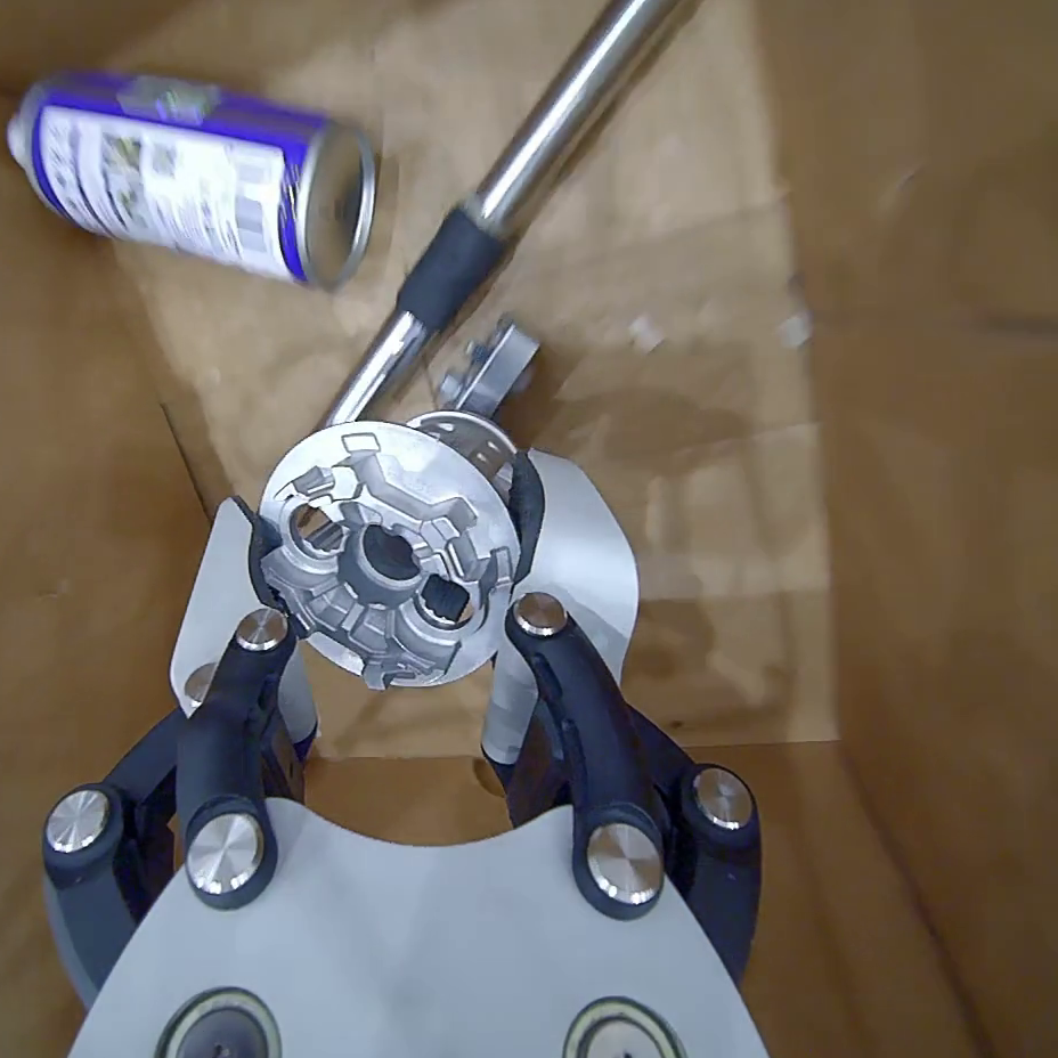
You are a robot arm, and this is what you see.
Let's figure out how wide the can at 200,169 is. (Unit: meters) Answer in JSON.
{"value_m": 0.045}
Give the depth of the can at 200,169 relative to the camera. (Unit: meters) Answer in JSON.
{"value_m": 0.138}
